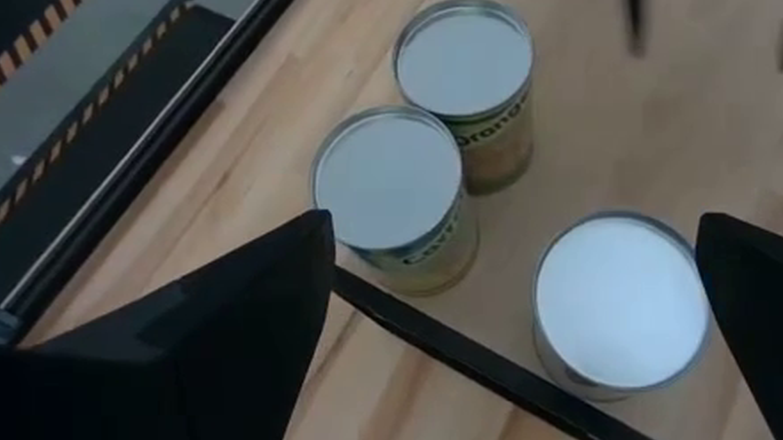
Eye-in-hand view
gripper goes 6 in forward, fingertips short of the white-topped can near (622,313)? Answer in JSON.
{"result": false}
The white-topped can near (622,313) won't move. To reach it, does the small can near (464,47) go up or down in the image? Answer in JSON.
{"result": "down"}
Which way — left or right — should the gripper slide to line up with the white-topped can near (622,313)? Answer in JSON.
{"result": "right"}
